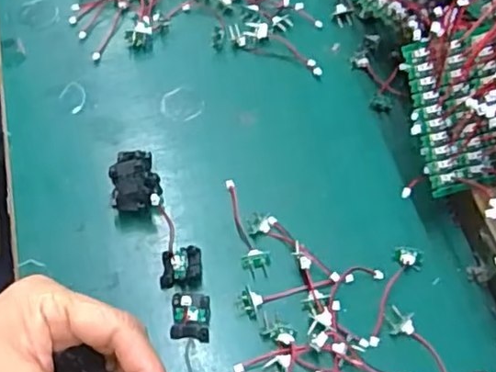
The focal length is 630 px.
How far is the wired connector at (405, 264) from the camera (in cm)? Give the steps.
Endpoints: (409, 248), (376, 347)
Actual size ~ 5.7 cm
Size in the image = sqrt((409 - 376)**2 + (347 - 248)**2) = 104 px
Distance = focal length * actual size / size in the image = 630 * 5.7 / 104 = 34.5 cm
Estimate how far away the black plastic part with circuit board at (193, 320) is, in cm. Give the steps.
Endpoints: (200, 293), (200, 342)
Actual size ~ 2.7 cm
Size in the image = 342 - 293 = 49 px
Distance = focal length * actual size / size in the image = 630 * 2.7 / 49 = 34.7 cm
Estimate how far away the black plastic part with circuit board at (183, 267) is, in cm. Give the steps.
Endpoints: (189, 245), (189, 288)
Actual size ~ 2.5 cm
Size in the image = 288 - 245 = 43 px
Distance = focal length * actual size / size in the image = 630 * 2.5 / 43 = 36.6 cm
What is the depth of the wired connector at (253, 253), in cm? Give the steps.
Endpoints: (225, 183), (266, 272)
Actual size ~ 5.8 cm
Size in the image = sqrt((266 - 225)**2 + (272 - 183)**2) = 98 px
Distance = focal length * actual size / size in the image = 630 * 5.8 / 98 = 37.3 cm
